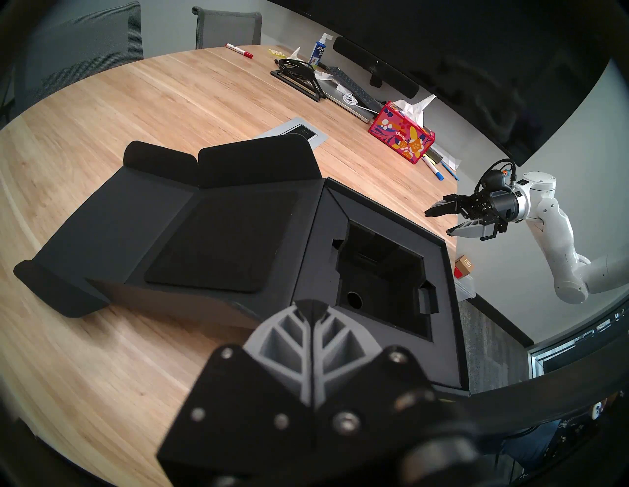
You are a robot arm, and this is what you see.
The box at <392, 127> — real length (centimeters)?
22.4
